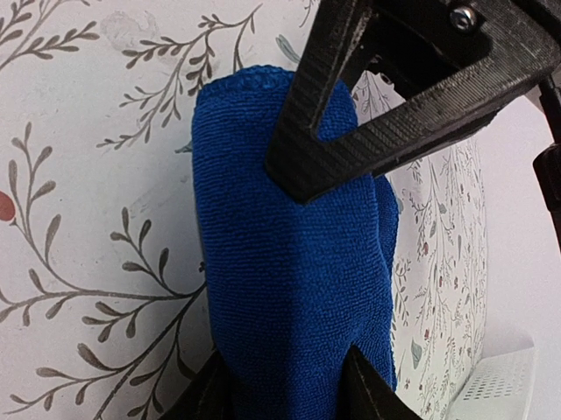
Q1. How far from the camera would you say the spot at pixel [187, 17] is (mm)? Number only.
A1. 103

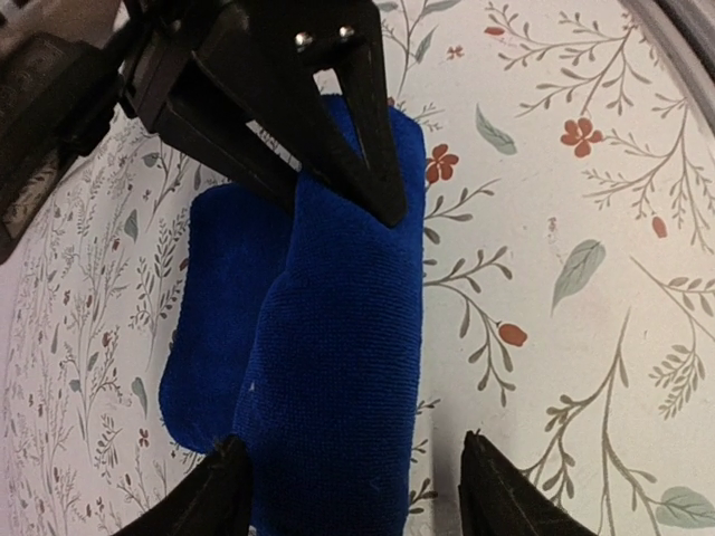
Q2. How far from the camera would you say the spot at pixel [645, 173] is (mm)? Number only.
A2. 116

